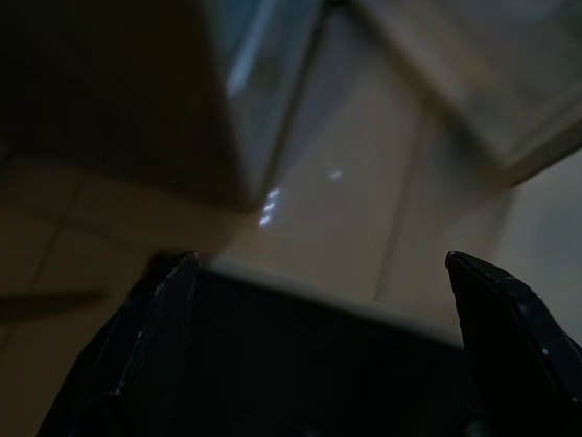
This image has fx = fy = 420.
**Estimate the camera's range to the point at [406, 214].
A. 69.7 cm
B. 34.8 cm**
A

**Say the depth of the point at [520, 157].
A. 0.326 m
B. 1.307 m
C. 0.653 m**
C

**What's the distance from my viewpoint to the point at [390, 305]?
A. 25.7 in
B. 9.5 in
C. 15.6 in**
A

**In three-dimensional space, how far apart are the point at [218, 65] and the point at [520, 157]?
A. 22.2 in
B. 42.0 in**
A

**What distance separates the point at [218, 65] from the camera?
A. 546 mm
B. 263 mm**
B

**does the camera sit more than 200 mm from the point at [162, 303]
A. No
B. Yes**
A

